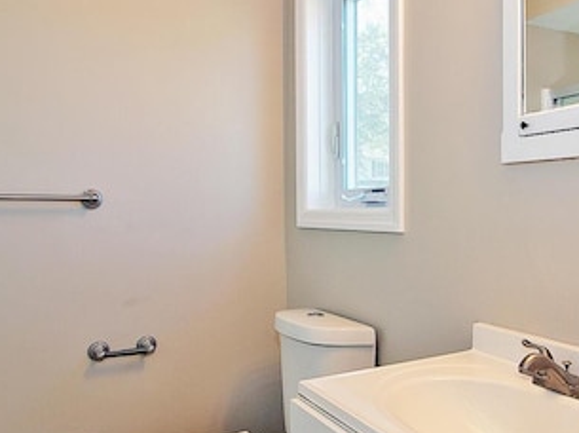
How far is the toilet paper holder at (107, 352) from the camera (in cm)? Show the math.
Opposite edges: (87, 352), (158, 344)
Physical size ≈ 24.1 cm
Size in the image = √((158 - 87)² + (352 - 344)²) = 71 px
Focal length ≈ 530 px
Distance = focal length × physical size / size in the image = 530 × 24.1 / 71 = 179.9 cm
